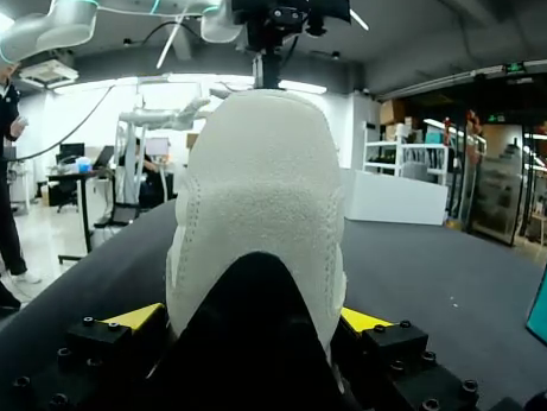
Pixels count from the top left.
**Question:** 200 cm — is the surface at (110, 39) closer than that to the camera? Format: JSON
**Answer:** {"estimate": false}

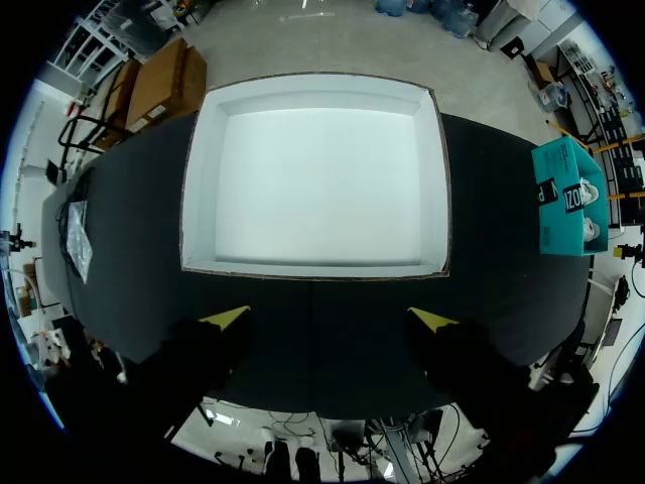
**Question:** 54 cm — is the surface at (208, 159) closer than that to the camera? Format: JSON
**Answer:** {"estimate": true}

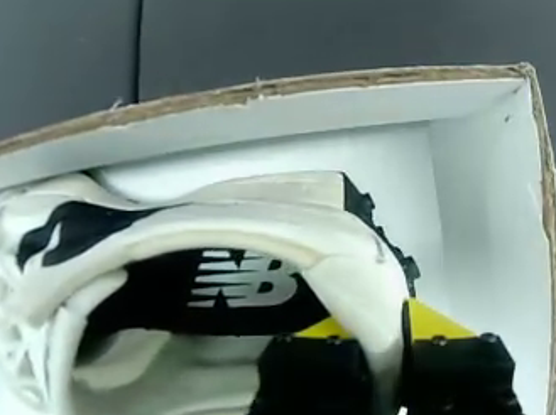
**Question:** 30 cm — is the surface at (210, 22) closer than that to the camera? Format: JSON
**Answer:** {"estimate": true}

